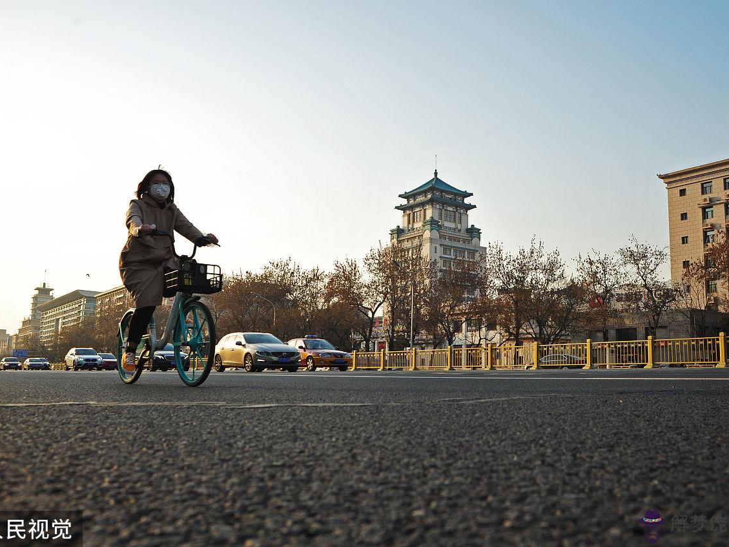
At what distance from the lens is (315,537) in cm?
106

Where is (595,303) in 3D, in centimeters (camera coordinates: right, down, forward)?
(1532, 198, 4224)

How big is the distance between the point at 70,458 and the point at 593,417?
2.05m

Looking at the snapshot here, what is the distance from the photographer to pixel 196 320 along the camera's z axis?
5.56 metres

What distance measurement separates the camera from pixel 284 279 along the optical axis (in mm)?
53012

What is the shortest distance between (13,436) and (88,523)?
3.75ft

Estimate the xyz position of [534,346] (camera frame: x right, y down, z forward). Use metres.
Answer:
(6.63, 2.84, 24.71)

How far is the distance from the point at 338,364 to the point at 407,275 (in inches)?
994

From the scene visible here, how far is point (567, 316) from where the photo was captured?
42.2 metres

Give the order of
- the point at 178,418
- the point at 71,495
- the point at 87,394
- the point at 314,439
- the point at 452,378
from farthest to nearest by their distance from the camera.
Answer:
the point at 452,378, the point at 87,394, the point at 178,418, the point at 314,439, the point at 71,495

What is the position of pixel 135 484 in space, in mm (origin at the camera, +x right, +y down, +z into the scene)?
(-514, 474, 1422)

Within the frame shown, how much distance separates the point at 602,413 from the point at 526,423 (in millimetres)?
611

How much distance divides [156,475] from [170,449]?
1.18ft

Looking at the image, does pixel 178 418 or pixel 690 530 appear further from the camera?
pixel 178 418

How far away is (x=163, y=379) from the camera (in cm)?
708

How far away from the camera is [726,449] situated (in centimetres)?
190

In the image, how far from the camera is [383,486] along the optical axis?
1.40 m

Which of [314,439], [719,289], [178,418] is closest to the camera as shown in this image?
[314,439]

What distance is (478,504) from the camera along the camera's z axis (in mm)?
1258

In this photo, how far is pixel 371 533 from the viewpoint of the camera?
3.52 ft

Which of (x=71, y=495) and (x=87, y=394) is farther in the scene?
(x=87, y=394)

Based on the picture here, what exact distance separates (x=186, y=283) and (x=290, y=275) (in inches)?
1893

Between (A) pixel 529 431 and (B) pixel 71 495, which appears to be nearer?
(B) pixel 71 495
